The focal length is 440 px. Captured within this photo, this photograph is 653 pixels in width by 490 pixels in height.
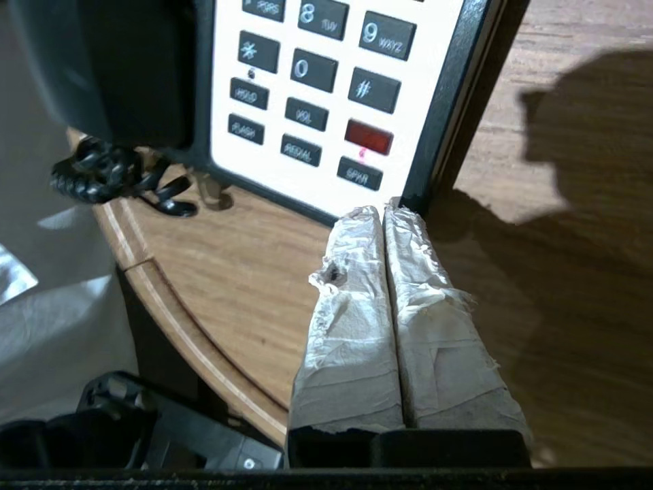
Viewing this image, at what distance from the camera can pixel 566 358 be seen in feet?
0.542

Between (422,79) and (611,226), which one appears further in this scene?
(611,226)

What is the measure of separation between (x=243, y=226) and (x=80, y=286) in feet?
1.657

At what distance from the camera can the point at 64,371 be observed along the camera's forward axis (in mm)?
614

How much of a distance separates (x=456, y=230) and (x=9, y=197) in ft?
1.724

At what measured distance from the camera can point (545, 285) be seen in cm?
15.9

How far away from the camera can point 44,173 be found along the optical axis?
1.739ft

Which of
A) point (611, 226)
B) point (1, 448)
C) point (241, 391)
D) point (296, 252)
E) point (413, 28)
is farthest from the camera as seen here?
point (1, 448)

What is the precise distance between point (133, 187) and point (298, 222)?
6.8cm

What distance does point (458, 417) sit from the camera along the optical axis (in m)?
0.071

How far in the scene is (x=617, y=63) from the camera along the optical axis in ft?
0.419

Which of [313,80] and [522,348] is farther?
[522,348]

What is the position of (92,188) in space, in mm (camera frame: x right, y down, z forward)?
(-98, -24, 189)

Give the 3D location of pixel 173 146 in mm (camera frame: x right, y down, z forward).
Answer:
(-56, -36, 164)

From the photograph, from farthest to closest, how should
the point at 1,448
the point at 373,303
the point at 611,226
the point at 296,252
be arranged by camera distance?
the point at 1,448 → the point at 296,252 → the point at 611,226 → the point at 373,303

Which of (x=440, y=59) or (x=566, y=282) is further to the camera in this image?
(x=566, y=282)

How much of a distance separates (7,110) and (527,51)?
0.537m

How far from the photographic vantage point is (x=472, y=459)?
0.200ft

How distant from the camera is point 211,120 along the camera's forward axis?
0.512 ft

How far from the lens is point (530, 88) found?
5.50 inches

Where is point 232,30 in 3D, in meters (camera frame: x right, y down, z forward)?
(-0.029, -0.066, 0.137)

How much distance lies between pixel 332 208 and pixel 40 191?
513 millimetres

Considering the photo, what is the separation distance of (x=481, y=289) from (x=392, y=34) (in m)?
0.101
